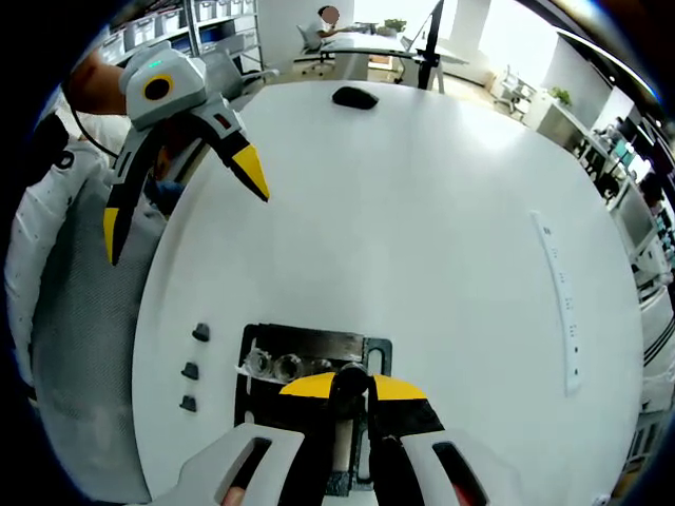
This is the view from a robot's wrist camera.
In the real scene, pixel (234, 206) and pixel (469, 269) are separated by 29.8cm, point to point.
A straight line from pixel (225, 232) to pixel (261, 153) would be 15.3cm long.
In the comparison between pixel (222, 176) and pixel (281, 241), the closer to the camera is pixel (281, 241).
